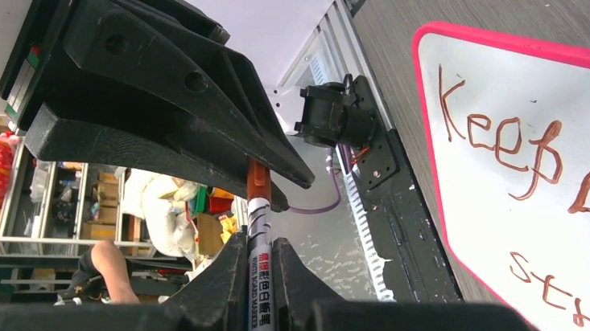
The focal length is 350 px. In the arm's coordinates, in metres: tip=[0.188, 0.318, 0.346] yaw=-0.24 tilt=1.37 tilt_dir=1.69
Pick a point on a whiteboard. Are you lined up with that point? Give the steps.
Whiteboard: pixel (518, 91)
Spot straight below the gripper: (532, 263)
Gap right in the image ~ 0.056 m (as if seen from straight overhead; perspective puts the point's pixel left of the landing spot)
Gap up in the image ~ 0.083 m
Image right, in the arm's axes = (cos(yaw), sin(yaw)) = (cos(-0.24), sin(-0.24)) = (0.971, -0.238)
Image up, in the arm's axes = (-sin(yaw), cos(yaw)) = (0.238, 0.971)
Move = gap right * image right + gap up * image up = 0.056 * (0.971, -0.238) + 0.083 * (0.238, 0.971) = (0.074, 0.067) m
Goal = tip + move = (0.188, 0.318) + (0.074, 0.067) = (0.262, 0.385) m
Distance to move = sqrt(0.074**2 + 0.067**2) = 0.100 m
Lined up (within 0.02 m)? 0.100 >= 0.02, so no
